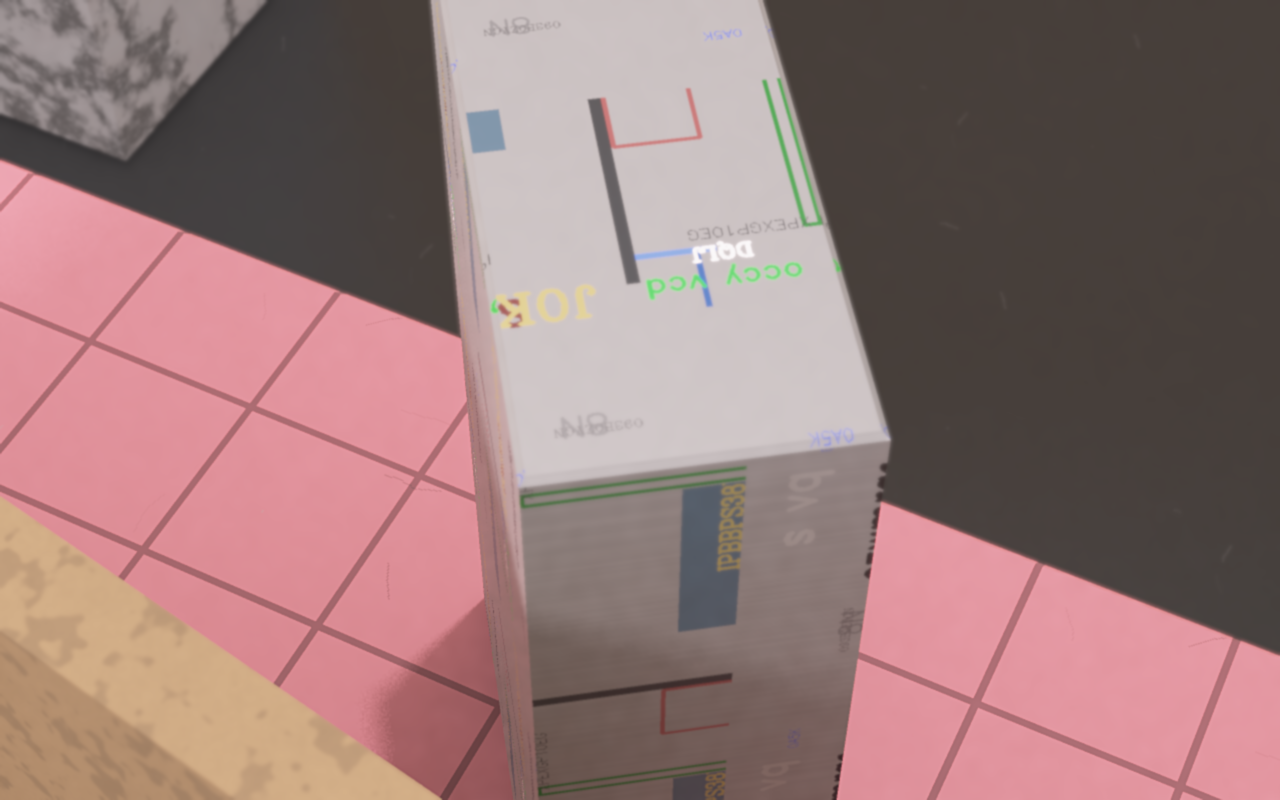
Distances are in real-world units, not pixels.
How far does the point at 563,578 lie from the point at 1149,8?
1.54 meters

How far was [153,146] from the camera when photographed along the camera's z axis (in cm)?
160.7

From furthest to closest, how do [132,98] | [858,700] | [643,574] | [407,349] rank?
[132,98], [407,349], [858,700], [643,574]

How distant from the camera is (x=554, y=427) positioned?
0.23 metres

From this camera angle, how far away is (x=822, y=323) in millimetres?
238

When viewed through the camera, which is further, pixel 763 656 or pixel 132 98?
pixel 132 98

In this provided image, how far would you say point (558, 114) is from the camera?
0.26 metres

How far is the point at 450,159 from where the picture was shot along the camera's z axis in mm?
303

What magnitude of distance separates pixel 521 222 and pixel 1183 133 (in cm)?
144.0

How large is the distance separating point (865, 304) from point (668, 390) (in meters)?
1.30

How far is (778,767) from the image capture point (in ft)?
0.92

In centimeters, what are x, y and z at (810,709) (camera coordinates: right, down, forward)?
(2.0, 3.7, 26.9)

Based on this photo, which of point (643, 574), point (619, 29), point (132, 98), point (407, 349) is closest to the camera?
point (643, 574)

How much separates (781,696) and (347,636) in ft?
0.52

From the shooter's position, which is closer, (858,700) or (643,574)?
(643,574)

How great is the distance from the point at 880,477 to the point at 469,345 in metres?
0.10

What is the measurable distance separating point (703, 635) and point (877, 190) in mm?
1351

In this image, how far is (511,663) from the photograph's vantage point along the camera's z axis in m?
0.31

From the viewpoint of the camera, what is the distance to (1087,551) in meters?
1.40

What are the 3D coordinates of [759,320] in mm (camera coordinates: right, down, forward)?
(12, -8, 238)

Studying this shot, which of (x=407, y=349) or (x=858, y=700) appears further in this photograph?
(x=407, y=349)

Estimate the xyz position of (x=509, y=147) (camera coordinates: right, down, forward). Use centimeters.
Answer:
(-1.5, -2.8, 25.4)

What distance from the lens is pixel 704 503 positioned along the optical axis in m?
0.23
